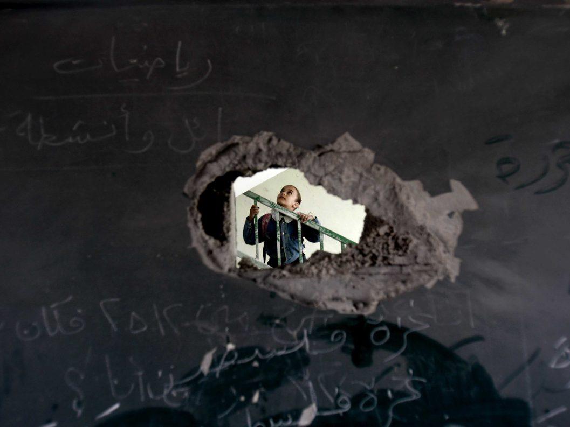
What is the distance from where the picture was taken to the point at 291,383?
2043 mm

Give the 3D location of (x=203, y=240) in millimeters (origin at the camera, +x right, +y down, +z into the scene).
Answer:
(-408, 137, 2125)

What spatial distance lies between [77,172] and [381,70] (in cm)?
165

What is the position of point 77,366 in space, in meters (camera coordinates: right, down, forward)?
(-0.98, 0.73, 2.03)

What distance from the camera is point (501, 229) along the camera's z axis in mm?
2110

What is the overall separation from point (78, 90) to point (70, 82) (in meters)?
0.06

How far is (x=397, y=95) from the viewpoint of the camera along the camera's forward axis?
220 centimetres

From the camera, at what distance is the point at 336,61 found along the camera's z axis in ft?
7.31

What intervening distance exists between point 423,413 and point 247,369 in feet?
2.87

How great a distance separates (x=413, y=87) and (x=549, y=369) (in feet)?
5.15

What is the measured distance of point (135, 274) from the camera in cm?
208

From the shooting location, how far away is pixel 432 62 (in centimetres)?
222

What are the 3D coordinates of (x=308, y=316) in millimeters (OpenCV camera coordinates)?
(117, 509, 2079)

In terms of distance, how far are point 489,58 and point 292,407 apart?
206cm

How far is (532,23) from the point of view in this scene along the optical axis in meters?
2.26

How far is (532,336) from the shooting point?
2.05 meters

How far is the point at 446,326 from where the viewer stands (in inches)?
81.4

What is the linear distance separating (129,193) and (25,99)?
0.74 m
